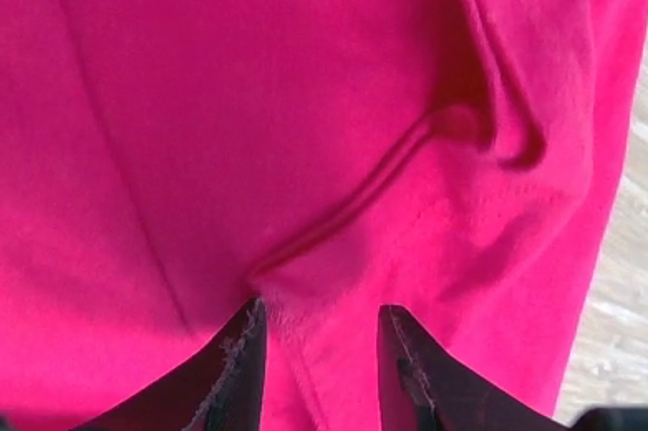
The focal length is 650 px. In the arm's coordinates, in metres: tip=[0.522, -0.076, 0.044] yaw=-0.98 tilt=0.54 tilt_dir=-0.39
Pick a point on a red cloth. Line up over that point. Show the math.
Red cloth: pixel (141, 82)
Going straight down, the gripper lands at: (304, 286)
Gap right in the picture ≈ -0.030 m
Gap up in the picture ≈ 0.055 m
Picture right, in the arm's axes = (cos(yaw), sin(yaw)) = (cos(-0.98), sin(-0.98)) = (0.557, -0.830)
Picture up, in the arm's axes = (-sin(yaw), cos(yaw)) = (0.830, 0.557)
Move = gap right × picture right + gap up × picture up = -0.030 × (0.557, -0.830) + 0.055 × (0.830, 0.557) = (0.029, 0.056) m
Target = tip + move = (0.522, -0.076) + (0.029, 0.056) = (0.551, -0.020) m
Length of the move = √(0.029² + 0.056²) = 0.063 m
Lined up before moving (within 0.02 m)? 0.063 ≥ 0.02, so no
